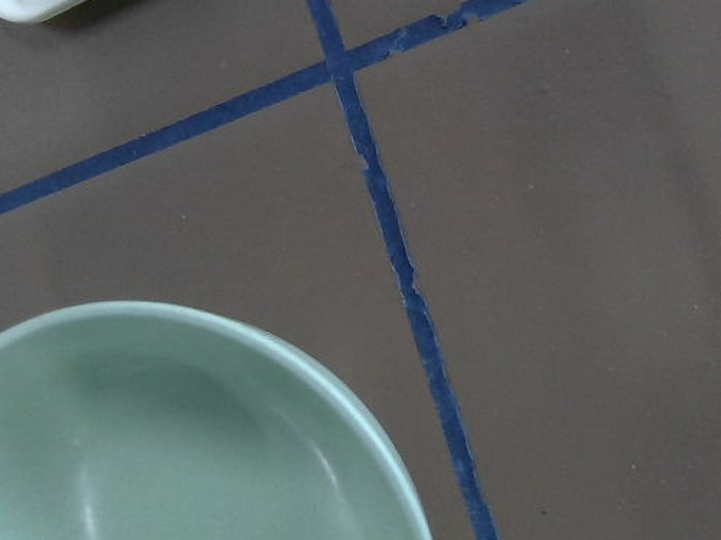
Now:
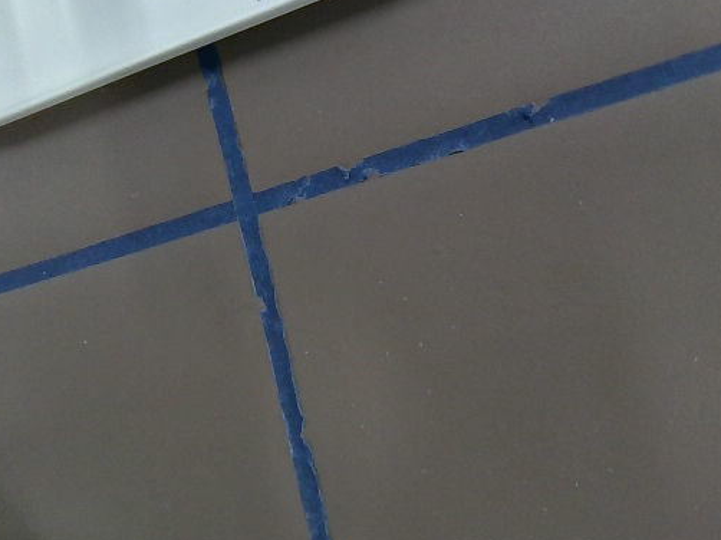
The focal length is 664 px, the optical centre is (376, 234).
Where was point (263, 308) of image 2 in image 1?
[365, 165]
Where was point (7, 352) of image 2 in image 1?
[104, 235]
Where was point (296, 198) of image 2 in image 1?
[392, 52]
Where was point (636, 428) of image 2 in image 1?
out of view
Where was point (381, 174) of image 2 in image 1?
[480, 18]
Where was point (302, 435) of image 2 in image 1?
[414, 286]
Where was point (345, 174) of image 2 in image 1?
[442, 21]
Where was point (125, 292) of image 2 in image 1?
[221, 164]
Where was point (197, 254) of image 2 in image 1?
[292, 119]
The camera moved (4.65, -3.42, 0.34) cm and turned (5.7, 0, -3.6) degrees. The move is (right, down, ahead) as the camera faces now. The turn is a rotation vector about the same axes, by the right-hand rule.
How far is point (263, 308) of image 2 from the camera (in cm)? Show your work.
Match in image 1: (365, 165)
Lens distortion: small
Without the rotation = (365, 165) rotated by (-5.7, 0, 3.6) degrees = (367, 231)
Disparity in x = 367 - 263 = 104 px
Pixels from centre = 367 - 376 = -9 px
Depth = (focal length * move right - pixels from centre * move ahead) / disparity = (664 * 4.65 - (-9) * 0.34) / 104 = (3087.6 - (-3.06)) / 104 = 3090.66 / 104 = 29.7 cm
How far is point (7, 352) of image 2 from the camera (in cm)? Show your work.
Match in image 1: (104, 235)
Lens distortion: small
Without the rotation = (104, 235) rotated by (-5.7, 0, 3.6) degrees = (101, 284)
Disparity in x = 101 - 7 = 94 px
Pixels from centre = 101 - 376 = -275 px
Depth = (focal length * move right - pixels from centre * move ahead) / disparity = (664 * 4.65 - (-275) * 0.34) / 94 = (3087.6 - (-93.5)) / 94 = 3181.1 / 94 = 33.8 cm
